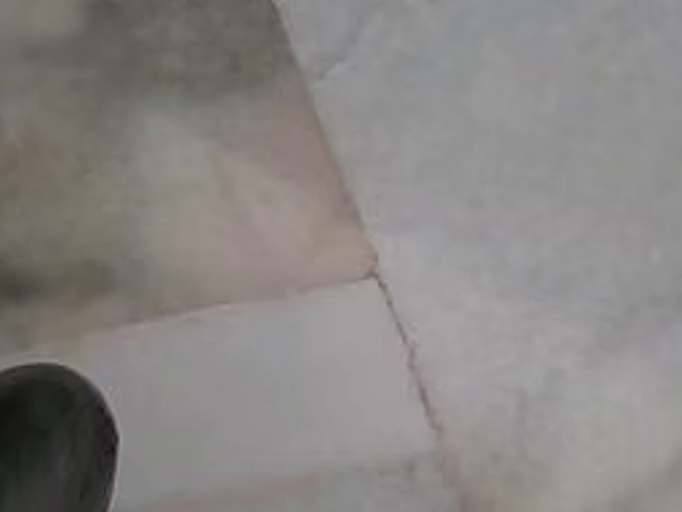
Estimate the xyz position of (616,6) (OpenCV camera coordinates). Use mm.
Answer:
(163, -146, 664)

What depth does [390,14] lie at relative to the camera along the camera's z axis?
0.675 meters

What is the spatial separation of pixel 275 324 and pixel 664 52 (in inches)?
10.96

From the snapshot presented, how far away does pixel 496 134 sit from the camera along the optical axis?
25.76 inches

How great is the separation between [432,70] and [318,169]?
0.091 metres

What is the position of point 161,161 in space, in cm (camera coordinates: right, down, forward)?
(-11.1, -5.8, 67.1)

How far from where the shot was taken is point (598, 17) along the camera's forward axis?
66.4 cm

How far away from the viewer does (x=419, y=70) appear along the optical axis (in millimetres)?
667

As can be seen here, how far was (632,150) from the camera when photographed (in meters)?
0.645

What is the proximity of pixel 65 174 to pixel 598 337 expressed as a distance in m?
0.340

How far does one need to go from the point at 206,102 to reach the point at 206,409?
0.625 feet

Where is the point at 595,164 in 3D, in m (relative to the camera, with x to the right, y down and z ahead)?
(0.149, -0.052, 0.646)

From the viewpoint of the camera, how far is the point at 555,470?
23.99 inches

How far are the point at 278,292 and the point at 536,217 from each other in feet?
0.519

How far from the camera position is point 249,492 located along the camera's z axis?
62.2 centimetres

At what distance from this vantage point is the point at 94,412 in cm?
9.7

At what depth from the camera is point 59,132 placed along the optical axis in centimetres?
68.2

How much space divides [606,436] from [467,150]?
0.186m
